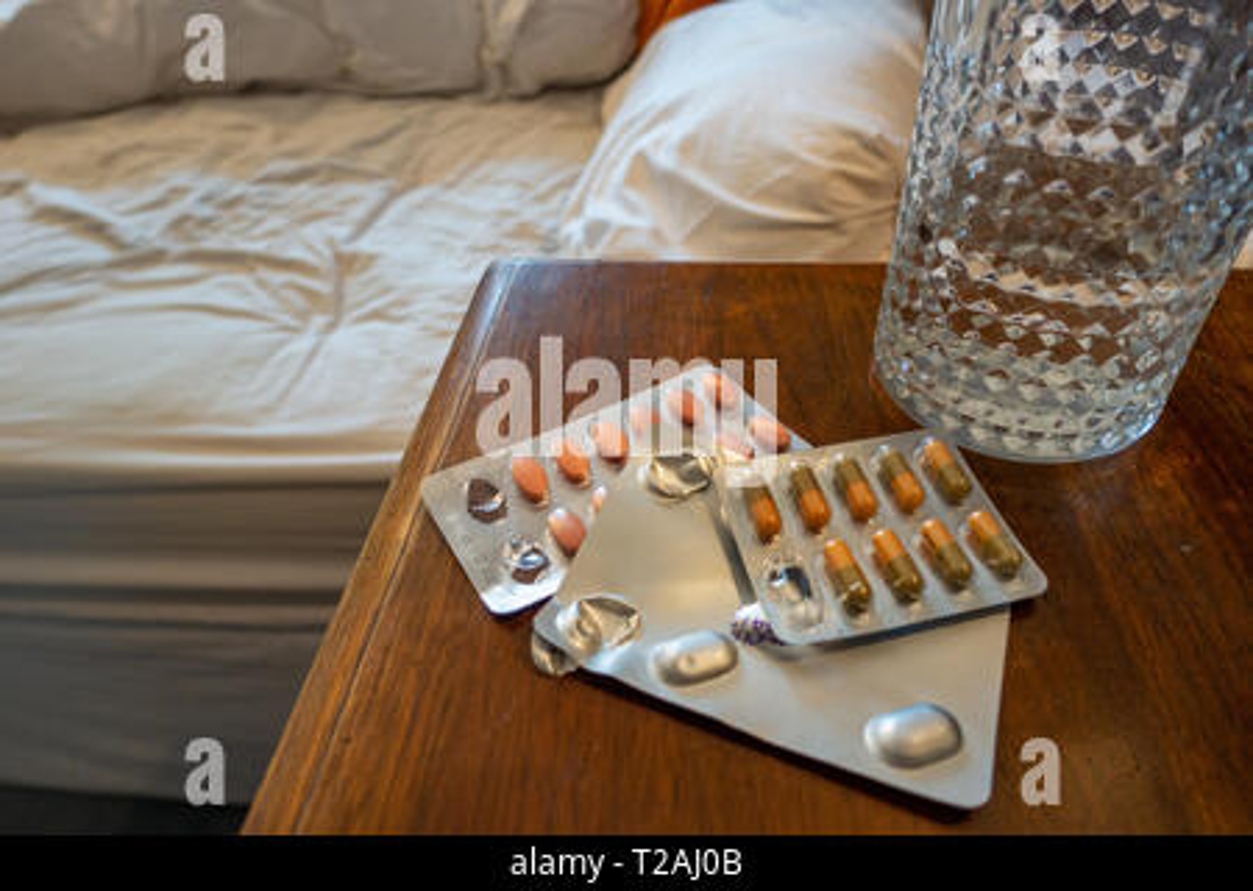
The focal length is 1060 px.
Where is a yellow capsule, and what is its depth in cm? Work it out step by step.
Pixel: (897, 566)
Opposite edges: (881, 530), (914, 600)
Size in the image = √((914 - 881)² + (600 - 530)²) = 77 px
True size ≈ 1.7 cm
Depth = focal length · true size / size in the image = 1060 · 1.7 / 77 = 23.4 cm
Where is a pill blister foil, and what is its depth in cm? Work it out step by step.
Pixel: (781, 677)
Opposite edges: (574, 561), (992, 750)
Size in the image = √((992 - 574)² + (750 - 561)²) = 459 px
True size ≈ 9.7 cm
Depth = focal length · true size / size in the image = 1060 · 9.7 / 459 = 22.4 cm
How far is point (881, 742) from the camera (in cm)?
21.0
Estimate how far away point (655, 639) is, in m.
0.228
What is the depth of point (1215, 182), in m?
0.228
